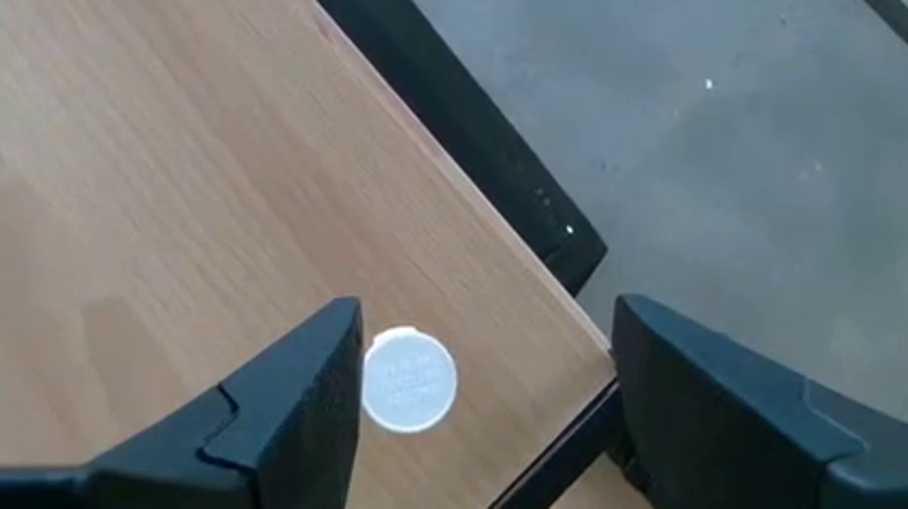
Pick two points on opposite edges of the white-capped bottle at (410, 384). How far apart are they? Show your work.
Real span ≈ 2.8 cm
Opposite edges: (410, 326), (410, 433)
Span in the image = 433 − 326 = 107 px
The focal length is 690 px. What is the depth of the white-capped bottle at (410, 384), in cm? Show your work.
Distance from the camera = focal length × real span / span in the image = 690 × 2.8 / 107 = 18.1 cm
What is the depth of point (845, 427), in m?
0.064
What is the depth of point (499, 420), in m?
0.246
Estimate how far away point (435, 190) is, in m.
0.268
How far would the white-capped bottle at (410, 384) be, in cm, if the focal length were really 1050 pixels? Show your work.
Distance from the camera = focal length × real span / span in the image = 1050 × 2.8 / 107 = 27.5 cm
